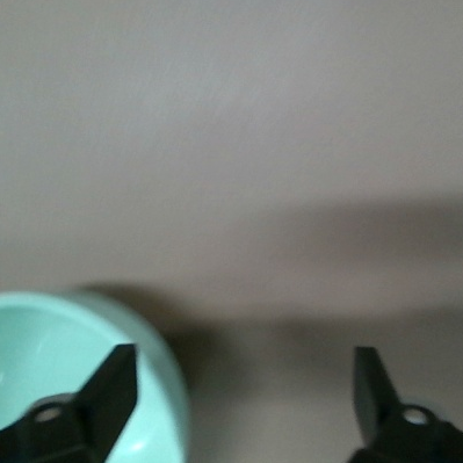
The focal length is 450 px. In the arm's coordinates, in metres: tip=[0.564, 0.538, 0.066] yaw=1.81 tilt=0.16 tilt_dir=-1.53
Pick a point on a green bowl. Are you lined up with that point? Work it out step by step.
Green bowl: pixel (9, 349)
Where the gripper would land: (277, 303)
Error right in the image ≈ -0.153 m
Error up in the image ≈ -0.031 m
Image right, in the arm's axes = (cos(yaw), sin(yaw)) = (cos(1.81), sin(1.81)) = (-0.237, 0.972)
Image up, in the arm's axes = (-sin(yaw), cos(yaw)) = (-0.972, -0.237)
Move = error right × image right + error up × image up = -0.153 × (-0.237, 0.972) + (-0.031) × (-0.972, -0.237) = (0.066, -0.141) m
Target = tip + move = (0.564, 0.538) + (0.066, -0.141) = (0.630, 0.397) m
Distance to move = √(0.066² + (-0.141)²) = 0.156 m
Lined up (within 0.02 m)? 0.156 ≥ 0.02, so no
